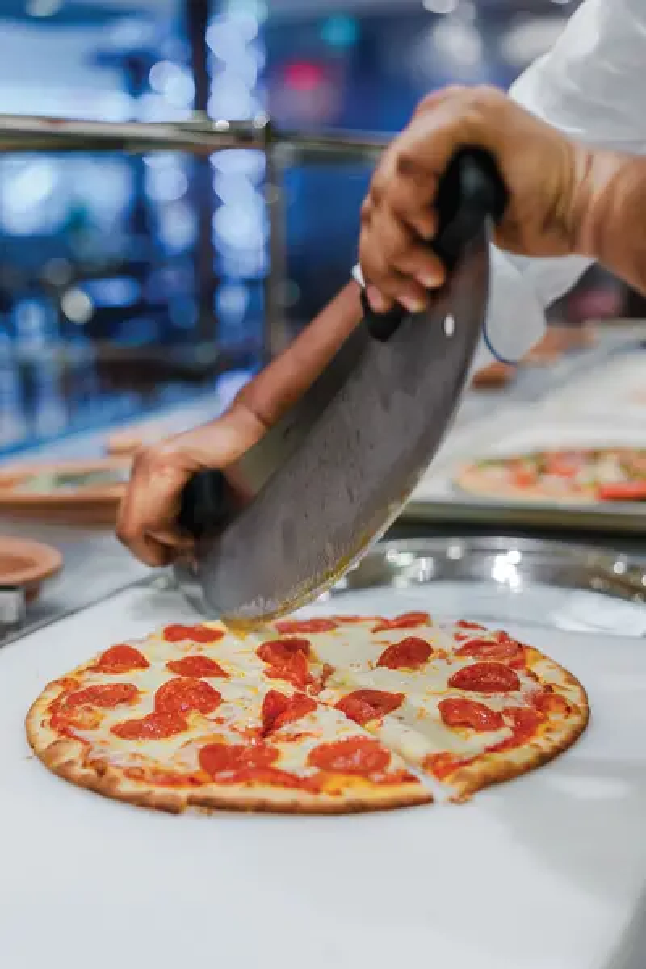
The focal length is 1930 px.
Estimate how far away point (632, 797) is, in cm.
104.3
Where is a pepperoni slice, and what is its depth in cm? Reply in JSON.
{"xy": [351, 756], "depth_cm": 107.5}
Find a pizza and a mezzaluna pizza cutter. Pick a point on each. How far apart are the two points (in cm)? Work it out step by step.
Pizza: pixel (309, 714), depth ≈ 113.9 cm
Mezzaluna pizza cutter: pixel (348, 433), depth ≈ 110.0 cm
Difference in the image plane ≈ 16.7 cm
Depth difference = 113.9 − 110.0 = 3.9 cm
Total distance = √(difference in the image plane² + depth difference²) = √(16.7² + 3.9²) = 17.1 cm
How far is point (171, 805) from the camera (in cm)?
102.5
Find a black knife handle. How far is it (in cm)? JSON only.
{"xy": [454, 220], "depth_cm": 96.6}
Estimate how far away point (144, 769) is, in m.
1.057
